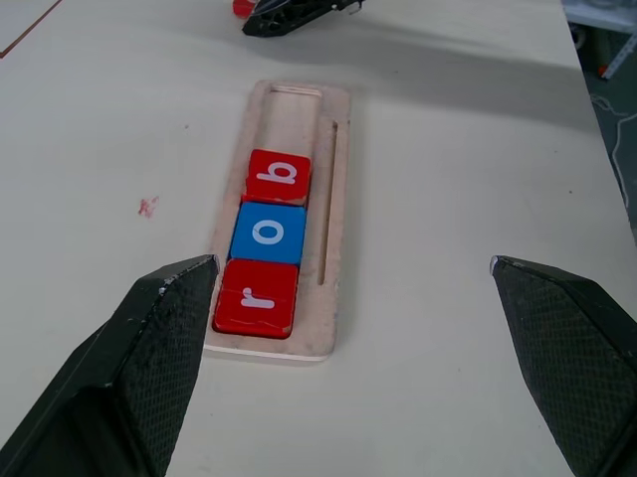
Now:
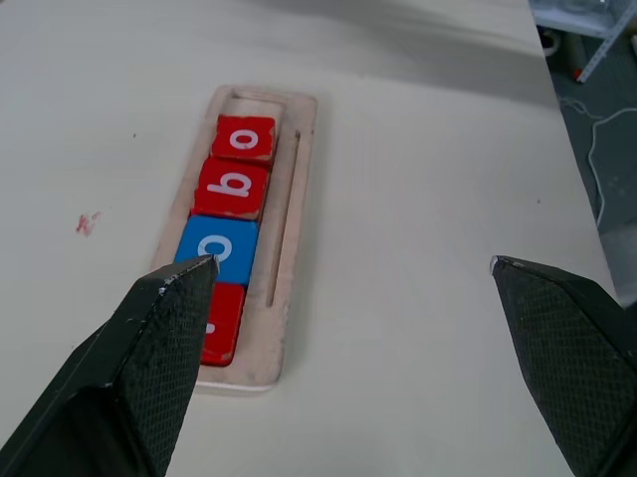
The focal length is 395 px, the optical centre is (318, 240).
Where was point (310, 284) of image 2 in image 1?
[356, 264]
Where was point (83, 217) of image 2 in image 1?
[143, 201]
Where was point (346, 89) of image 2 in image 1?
[378, 82]
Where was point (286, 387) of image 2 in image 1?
[341, 357]
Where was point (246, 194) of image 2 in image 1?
[292, 181]
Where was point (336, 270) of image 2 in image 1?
[380, 251]
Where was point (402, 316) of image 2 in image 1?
[445, 292]
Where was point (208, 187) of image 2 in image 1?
[257, 175]
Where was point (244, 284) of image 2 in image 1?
[297, 264]
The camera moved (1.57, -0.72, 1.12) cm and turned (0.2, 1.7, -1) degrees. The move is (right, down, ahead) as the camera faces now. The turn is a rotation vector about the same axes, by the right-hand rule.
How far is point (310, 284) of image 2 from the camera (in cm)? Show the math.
Same point in image 1: (356, 264)
Lens distortion: small
With the camera's turn undone = (356, 264) rotated by (-0.2, -1.7, 1) degrees = (344, 266)
Disparity in x = 344 - 310 = 34 px
Pixels from centre = 344 - 318 = 26 px
Depth = (focal length * move right - pixels from centre * move ahead) / disparity = (395 * 1.57 - 26 * 1.12) / 34 = (620.15 - 29.12) / 34 = 591.03 / 34 = 17.4 cm
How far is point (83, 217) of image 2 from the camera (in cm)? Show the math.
Same point in image 1: (143, 201)
Lens distortion: small
With the camera's turn undone = (143, 201) rotated by (-0.2, -1.7, 1) degrees = (130, 199)
Disparity in x = 130 - 83 = 47 px
Pixels from centre = 130 - 318 = -188 px
Depth = (focal length * move right - pixels from centre * move ahead) / disparity = (395 * 1.57 - (-188) * 1.12) / 47 = (620.15 - (-210.56)) / 47 = 830.71 / 47 = 17.7 cm
